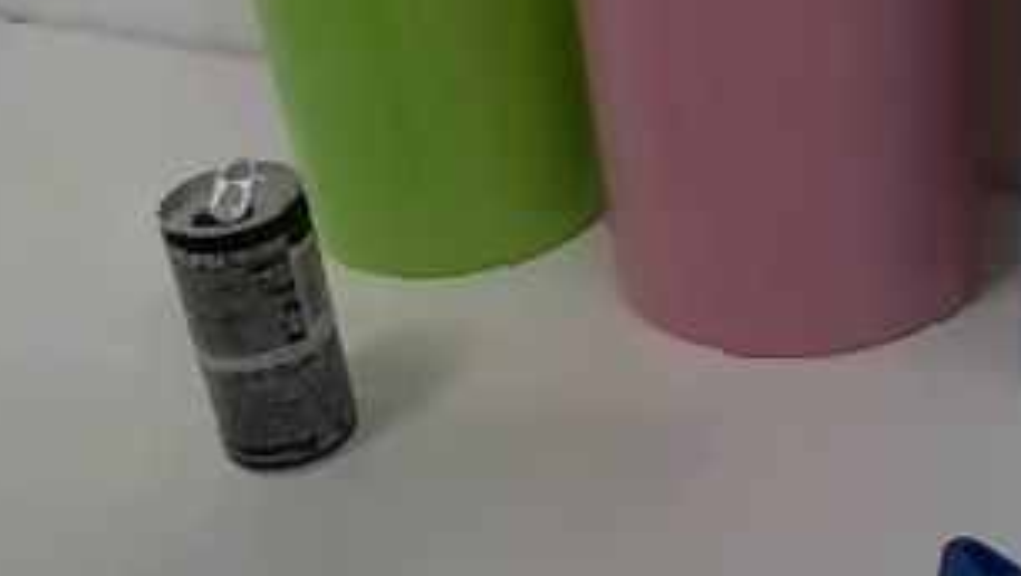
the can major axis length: 11.2 centimeters
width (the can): 4.9 centimeters
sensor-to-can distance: 44.4 centimeters
